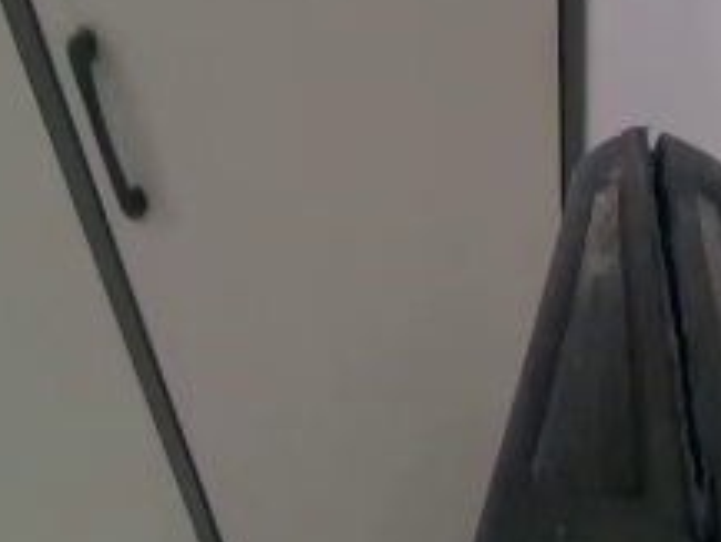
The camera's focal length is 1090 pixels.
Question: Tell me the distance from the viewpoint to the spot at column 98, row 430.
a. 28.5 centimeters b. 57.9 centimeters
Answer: b

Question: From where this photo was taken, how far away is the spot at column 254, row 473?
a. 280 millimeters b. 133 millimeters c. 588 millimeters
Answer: c

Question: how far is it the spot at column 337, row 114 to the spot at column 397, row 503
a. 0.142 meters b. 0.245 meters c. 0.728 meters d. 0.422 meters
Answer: b

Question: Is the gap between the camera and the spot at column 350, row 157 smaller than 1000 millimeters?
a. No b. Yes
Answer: b

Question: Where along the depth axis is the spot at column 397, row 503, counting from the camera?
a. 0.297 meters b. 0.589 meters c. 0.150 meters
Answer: b

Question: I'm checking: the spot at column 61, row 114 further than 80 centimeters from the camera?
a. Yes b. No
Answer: b

